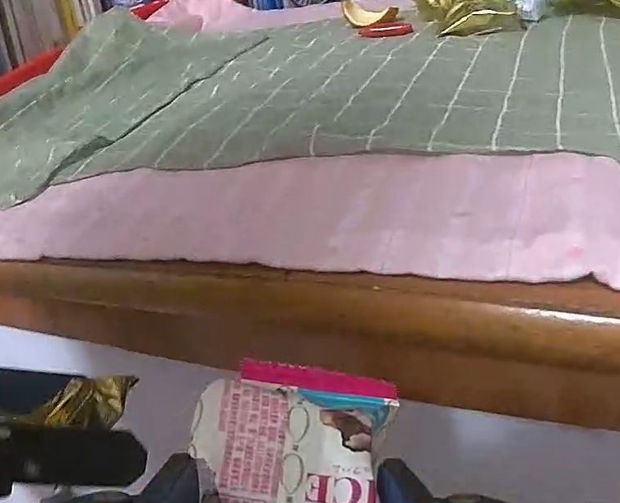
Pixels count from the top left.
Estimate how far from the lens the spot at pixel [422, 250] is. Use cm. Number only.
21.0
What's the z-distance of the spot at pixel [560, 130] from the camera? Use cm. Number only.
26.9
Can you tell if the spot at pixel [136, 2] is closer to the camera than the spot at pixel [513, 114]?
no
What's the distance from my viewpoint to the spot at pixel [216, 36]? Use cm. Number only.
63.4
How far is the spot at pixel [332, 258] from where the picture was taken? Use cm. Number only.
21.8
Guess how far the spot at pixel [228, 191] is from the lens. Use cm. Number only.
28.2
